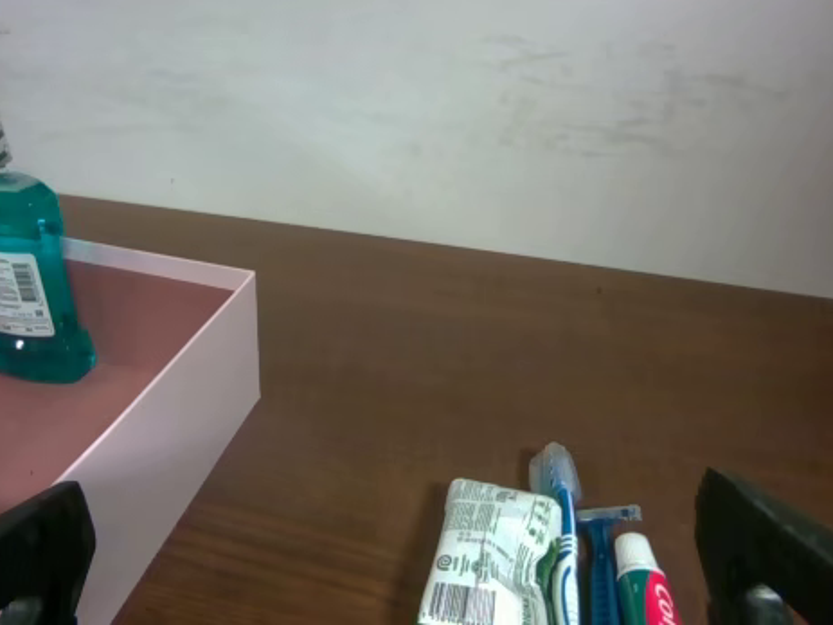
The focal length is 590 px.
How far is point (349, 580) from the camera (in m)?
0.27
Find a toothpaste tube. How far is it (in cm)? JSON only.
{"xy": [646, 591], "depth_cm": 25.2}
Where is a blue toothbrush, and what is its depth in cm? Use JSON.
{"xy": [553, 480], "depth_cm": 31.3}
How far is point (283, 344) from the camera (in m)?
0.44
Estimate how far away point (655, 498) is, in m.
0.33
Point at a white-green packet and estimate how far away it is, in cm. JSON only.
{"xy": [493, 562], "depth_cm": 24.6}
